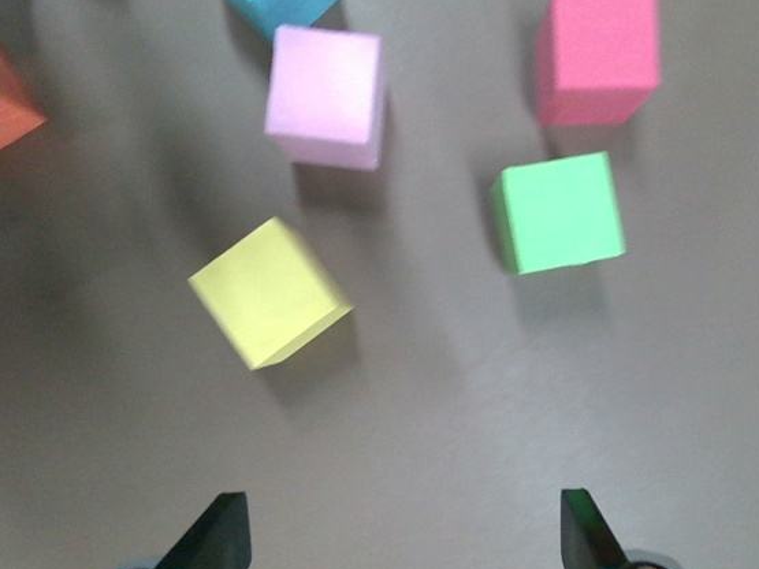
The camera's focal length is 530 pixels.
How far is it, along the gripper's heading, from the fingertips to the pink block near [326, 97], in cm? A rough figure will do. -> About 16 centimetres.
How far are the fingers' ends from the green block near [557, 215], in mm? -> roughly 195 millimetres
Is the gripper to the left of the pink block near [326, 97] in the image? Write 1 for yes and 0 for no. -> 0
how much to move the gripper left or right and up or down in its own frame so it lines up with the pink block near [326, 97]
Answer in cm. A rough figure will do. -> To center the pink block near [326, 97] on the tool axis, the gripper moves 5 centimetres to the left and 16 centimetres up.
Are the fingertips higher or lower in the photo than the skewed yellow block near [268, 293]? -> The fingertips are lower in the photo.
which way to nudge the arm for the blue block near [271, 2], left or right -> I'm going with left.
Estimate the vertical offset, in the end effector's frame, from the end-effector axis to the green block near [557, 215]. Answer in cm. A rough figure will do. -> The TCP, moving up or down in the gripper's frame to center on the green block near [557, 215], needs to go 9 centimetres up.
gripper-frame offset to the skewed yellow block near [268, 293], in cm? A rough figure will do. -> Shift 8 centimetres to the left, 5 centimetres up and 14 centimetres forward.
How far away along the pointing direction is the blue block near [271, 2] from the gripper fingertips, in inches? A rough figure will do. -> Around 7 inches forward.
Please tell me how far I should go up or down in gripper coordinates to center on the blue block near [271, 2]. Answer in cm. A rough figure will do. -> The up/down offset of the blue block near [271, 2] from the tool axis, in the tool frame, is 22 centimetres up.
